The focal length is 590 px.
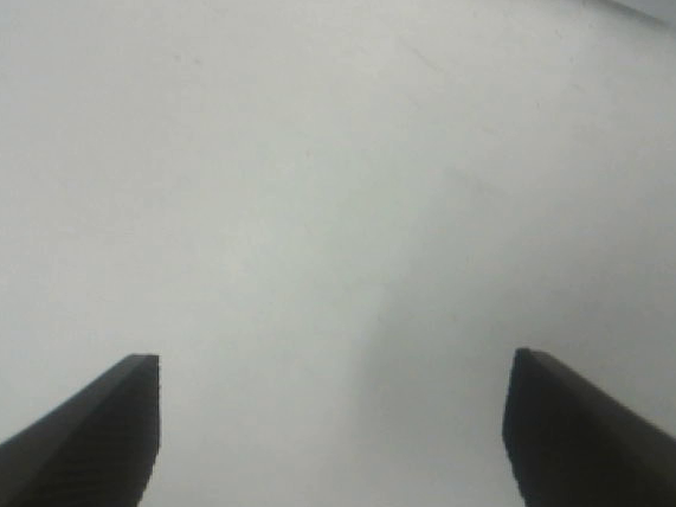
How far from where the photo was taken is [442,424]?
25.2 centimetres

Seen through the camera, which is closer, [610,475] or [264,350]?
[610,475]

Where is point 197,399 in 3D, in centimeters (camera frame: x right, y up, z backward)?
(-6.3, -6.5, -26.4)

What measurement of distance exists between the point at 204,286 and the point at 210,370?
1.48 inches

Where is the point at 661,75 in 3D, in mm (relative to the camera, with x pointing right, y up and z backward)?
(137, 75, -252)

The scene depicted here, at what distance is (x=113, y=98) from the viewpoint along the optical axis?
280 millimetres

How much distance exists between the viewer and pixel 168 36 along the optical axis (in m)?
0.28

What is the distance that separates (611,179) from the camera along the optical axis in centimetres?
25.1

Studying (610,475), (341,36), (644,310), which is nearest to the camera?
(610,475)

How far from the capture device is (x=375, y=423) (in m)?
0.26

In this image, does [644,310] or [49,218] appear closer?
[644,310]

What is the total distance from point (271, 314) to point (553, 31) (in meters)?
0.17

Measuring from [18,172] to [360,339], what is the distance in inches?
7.15

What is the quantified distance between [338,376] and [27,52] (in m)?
0.22

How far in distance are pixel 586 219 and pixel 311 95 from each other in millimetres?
131

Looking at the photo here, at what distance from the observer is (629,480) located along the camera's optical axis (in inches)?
3.11

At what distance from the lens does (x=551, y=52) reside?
25.8 cm

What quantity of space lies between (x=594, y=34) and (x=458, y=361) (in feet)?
0.50

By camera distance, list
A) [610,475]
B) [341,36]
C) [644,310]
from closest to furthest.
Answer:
[610,475] → [644,310] → [341,36]

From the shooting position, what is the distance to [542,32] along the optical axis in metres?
0.26

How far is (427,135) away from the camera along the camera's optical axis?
26.1 cm

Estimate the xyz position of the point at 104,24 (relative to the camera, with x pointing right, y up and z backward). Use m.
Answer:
(-0.112, 0.110, -0.284)
